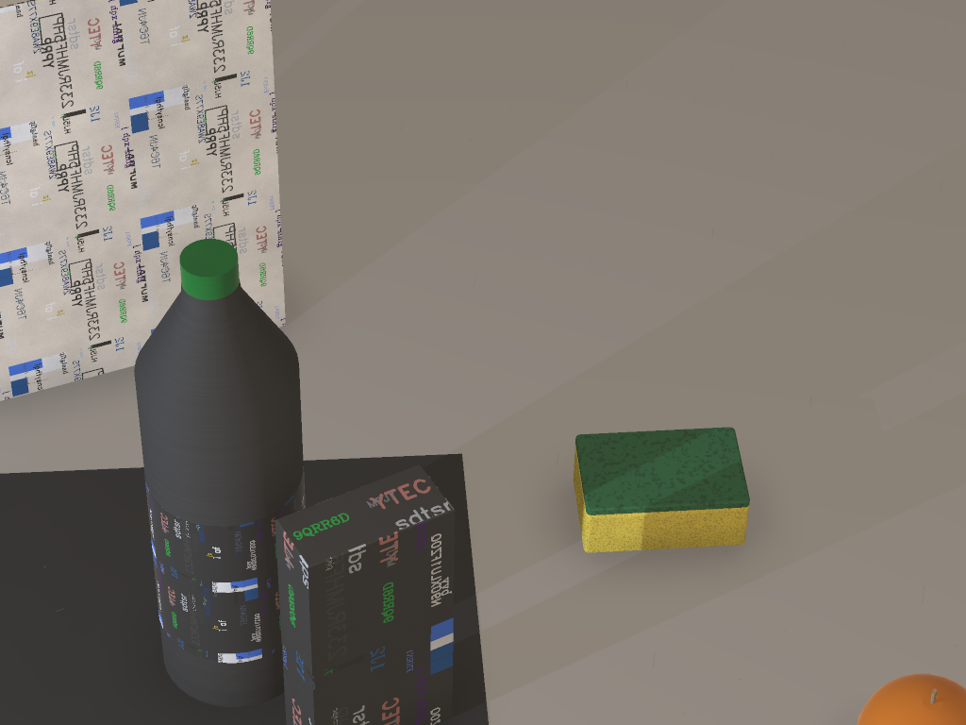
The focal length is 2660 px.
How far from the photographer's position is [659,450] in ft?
5.430

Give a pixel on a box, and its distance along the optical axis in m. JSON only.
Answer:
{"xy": [369, 605], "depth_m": 1.444}

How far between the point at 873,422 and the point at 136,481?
477 mm

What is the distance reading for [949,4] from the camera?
2.067 metres

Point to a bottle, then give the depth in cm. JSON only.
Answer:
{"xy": [219, 479], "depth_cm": 142.2}

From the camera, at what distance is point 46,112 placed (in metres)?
1.595

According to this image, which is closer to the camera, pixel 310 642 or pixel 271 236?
pixel 310 642

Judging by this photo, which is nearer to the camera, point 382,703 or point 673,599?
point 382,703

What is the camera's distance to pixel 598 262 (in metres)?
1.842

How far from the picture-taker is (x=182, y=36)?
1.597 m

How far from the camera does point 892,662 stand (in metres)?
1.588

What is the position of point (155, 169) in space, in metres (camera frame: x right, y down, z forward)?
(-0.204, -0.120, 1.656)

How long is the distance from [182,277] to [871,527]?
517mm

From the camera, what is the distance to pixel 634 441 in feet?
5.448

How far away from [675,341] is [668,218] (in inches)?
4.96

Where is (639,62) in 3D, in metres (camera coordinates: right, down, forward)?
(0.118, -0.226, 2.007)

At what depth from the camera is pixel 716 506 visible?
162.5 centimetres

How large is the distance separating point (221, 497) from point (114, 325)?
1.076 ft

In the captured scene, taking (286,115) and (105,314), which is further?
(286,115)
